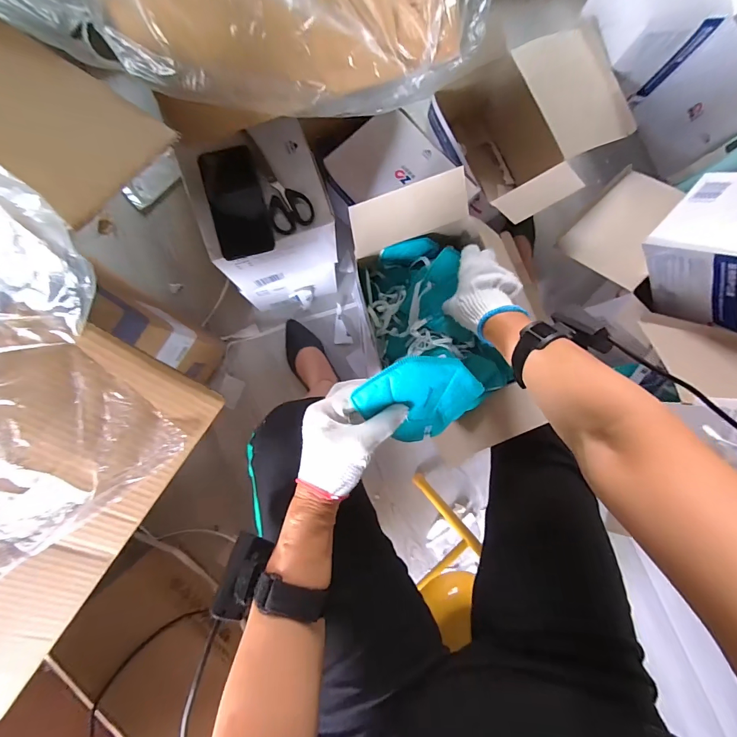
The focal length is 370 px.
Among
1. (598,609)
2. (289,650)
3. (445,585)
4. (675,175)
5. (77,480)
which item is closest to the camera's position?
(289,650)

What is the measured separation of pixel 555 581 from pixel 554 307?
79.4 cm

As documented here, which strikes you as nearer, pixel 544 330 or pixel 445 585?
pixel 544 330

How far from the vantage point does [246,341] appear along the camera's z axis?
0.876 metres

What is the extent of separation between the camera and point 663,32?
73.3 cm

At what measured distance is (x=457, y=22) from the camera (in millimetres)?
483

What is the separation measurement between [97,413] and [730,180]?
3.468ft

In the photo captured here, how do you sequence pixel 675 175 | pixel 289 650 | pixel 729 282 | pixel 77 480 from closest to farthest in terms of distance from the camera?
1. pixel 289 650
2. pixel 77 480
3. pixel 729 282
4. pixel 675 175

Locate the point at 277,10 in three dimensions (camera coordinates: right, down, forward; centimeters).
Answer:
(-9.9, -38.8, 40.5)

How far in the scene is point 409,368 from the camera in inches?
13.87

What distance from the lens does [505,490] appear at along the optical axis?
53.8cm

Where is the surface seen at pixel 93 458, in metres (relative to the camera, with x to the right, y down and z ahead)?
(-0.260, 0.086, 0.354)

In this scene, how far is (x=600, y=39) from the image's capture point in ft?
2.692

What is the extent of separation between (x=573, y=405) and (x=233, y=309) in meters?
0.791

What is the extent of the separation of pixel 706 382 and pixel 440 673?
641 mm

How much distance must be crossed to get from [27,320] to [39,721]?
62.0 centimetres

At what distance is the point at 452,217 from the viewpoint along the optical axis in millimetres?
573

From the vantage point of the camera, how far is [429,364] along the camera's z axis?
1.183ft

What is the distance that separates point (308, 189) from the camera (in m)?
0.568

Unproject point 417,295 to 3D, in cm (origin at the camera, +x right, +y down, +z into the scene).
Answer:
(7.7, -11.5, 58.8)

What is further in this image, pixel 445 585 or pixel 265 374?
pixel 265 374

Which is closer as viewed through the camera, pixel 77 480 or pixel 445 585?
pixel 77 480

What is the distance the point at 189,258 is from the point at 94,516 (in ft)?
2.205
